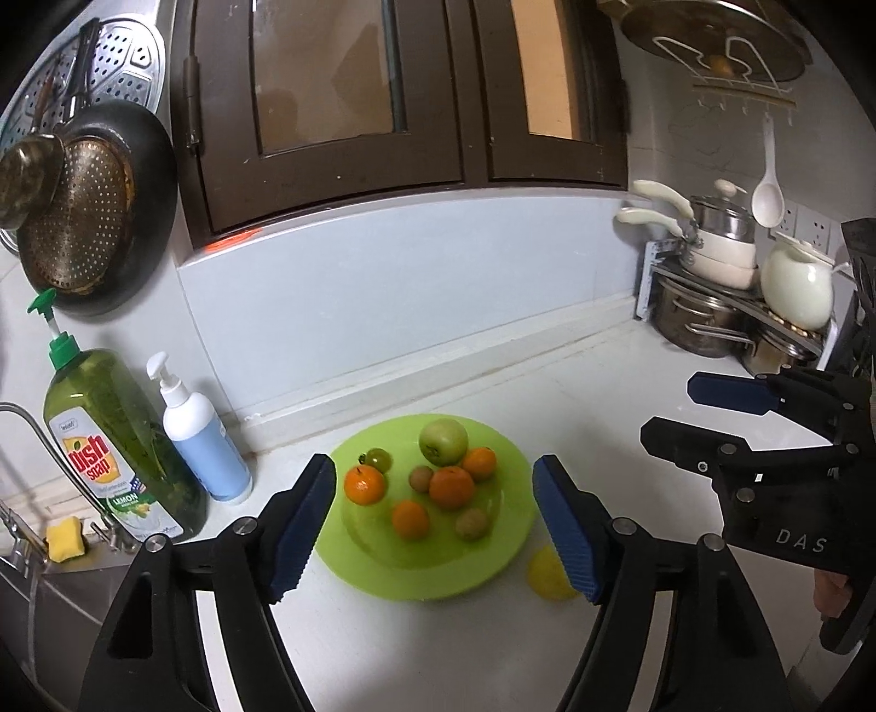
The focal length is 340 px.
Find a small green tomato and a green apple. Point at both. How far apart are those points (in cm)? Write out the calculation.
Small green tomato: at (377, 460), depth ≈ 33.3 cm
Green apple: at (443, 442), depth ≈ 32.5 cm
Offset in the image plane ≈ 7.0 cm
Depth offset = 33.3 − 32.5 = 0.8 cm
Straight-line distance = √(offset in the image plane² + depth offset²) = √(7.0² + 0.8²) = 7.0 cm
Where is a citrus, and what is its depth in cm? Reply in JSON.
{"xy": [546, 574], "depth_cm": 20.4}
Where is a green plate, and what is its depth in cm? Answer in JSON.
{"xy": [377, 563], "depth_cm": 25.1}
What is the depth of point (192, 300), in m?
0.283
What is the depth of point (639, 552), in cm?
6.0
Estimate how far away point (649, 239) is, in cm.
54.2
